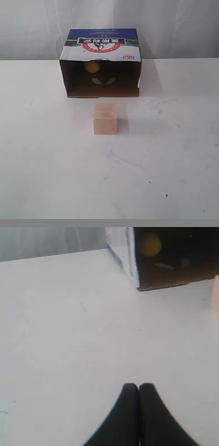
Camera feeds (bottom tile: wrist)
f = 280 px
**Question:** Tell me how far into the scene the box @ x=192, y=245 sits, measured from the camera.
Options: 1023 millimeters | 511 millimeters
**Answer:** 511 millimeters

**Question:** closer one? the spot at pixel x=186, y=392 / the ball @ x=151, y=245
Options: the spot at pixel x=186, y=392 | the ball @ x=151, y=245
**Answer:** the spot at pixel x=186, y=392

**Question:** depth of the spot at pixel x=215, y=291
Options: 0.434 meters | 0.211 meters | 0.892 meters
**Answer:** 0.434 meters

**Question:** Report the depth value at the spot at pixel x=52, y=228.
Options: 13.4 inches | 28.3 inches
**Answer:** 28.3 inches

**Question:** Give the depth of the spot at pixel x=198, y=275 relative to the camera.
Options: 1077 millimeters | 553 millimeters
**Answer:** 553 millimeters

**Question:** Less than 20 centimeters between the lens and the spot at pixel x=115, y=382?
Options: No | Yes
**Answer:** No

